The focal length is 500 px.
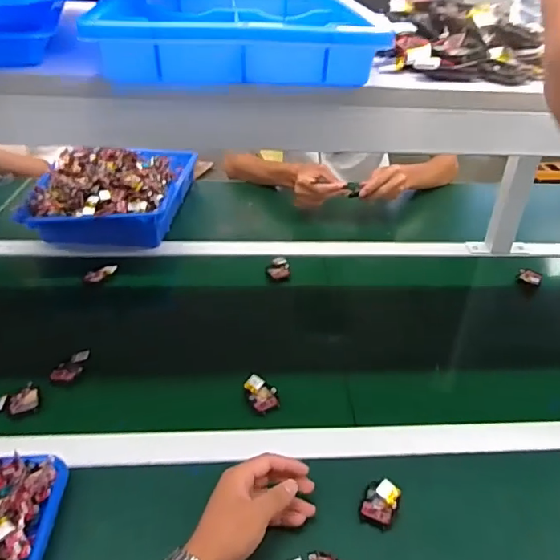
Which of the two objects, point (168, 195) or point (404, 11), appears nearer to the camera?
point (404, 11)

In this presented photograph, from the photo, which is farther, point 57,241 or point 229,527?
point 57,241

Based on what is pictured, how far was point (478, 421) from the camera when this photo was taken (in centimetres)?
59.5

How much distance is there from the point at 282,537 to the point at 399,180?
2.293 ft

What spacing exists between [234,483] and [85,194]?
57.1 centimetres

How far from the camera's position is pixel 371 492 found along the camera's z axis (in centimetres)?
54.7

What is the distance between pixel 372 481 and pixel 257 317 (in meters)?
0.388

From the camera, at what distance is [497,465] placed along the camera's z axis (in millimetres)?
556

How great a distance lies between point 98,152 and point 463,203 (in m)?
0.835

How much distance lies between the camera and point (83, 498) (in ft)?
1.765

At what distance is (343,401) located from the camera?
2.149 ft

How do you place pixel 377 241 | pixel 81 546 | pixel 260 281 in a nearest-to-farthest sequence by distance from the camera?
pixel 81 546
pixel 260 281
pixel 377 241

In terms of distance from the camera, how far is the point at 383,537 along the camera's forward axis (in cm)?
51.4

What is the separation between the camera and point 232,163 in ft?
3.778

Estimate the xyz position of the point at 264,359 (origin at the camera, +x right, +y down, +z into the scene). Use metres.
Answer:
(-0.026, 0.136, 0.877)

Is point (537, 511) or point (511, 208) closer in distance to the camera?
point (537, 511)

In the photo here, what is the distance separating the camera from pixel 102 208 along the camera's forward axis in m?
0.848

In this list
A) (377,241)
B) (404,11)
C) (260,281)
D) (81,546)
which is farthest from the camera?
(377,241)

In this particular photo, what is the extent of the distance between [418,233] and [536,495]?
33.55 inches

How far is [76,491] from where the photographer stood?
1.773ft

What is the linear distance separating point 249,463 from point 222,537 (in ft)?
0.231

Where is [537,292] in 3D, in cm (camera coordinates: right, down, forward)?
(45.0, 2.1, 85.7)

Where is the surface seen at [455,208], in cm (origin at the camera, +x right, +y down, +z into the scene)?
(43.7, -18.0, 122.7)
